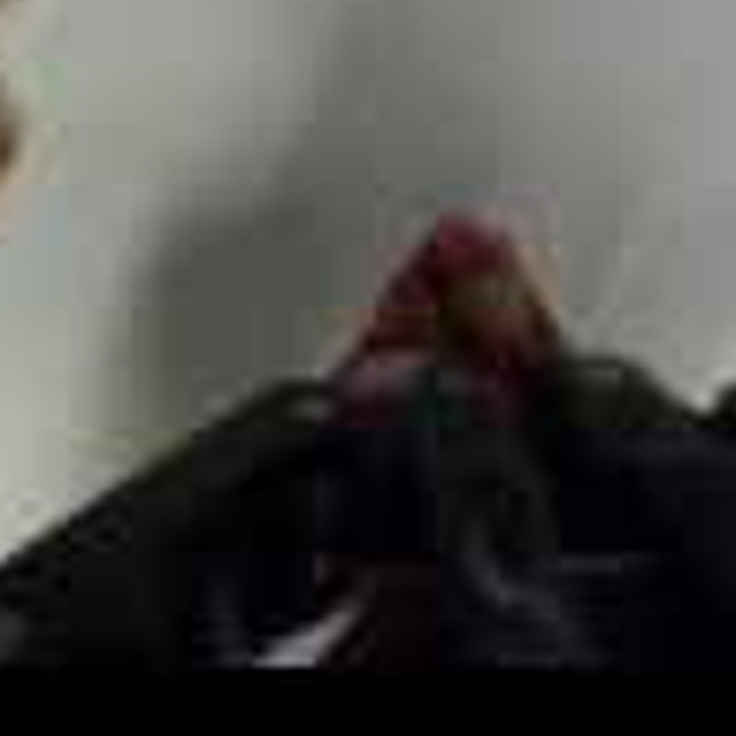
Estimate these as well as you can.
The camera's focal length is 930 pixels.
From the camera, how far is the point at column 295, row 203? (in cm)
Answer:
About 19.7 centimeters.
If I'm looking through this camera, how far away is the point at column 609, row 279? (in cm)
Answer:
About 21.5 centimeters.
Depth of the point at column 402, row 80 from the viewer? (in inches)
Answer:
About 7.6 inches.
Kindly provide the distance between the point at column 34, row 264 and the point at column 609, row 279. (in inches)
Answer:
About 5.0 inches.
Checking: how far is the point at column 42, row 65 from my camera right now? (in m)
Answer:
About 0.180 meters.
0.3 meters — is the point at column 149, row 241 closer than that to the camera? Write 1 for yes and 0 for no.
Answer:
1
